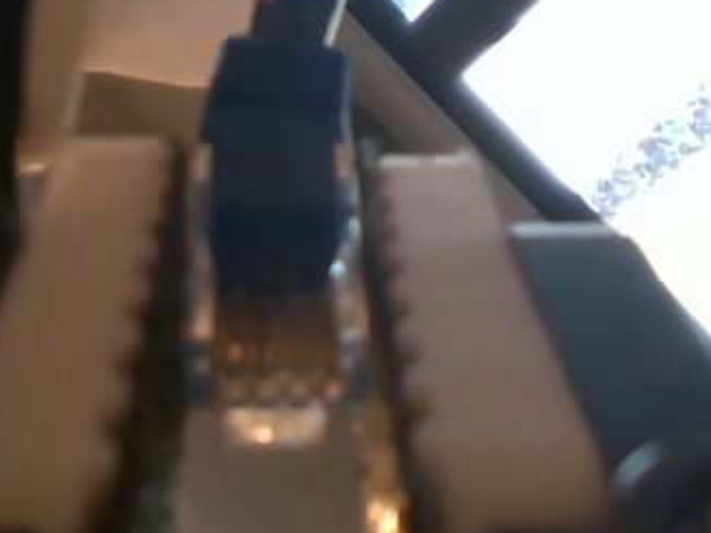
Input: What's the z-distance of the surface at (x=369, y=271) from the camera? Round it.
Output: about 11 centimetres
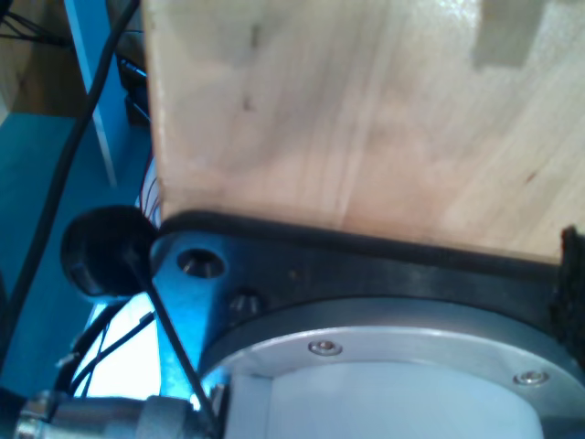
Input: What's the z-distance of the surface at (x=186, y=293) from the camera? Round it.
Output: about 15 centimetres
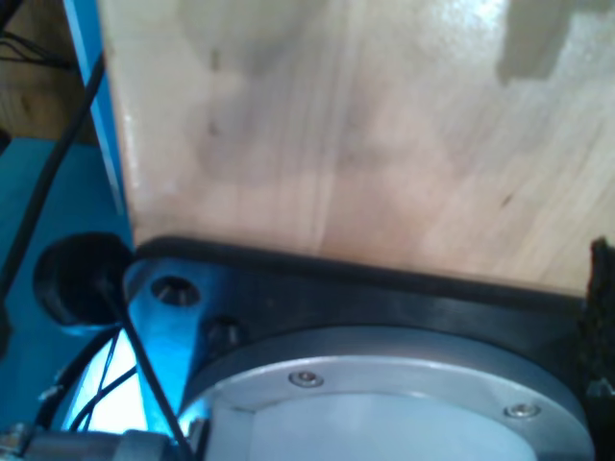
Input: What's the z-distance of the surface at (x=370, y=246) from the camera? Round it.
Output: about 13 centimetres
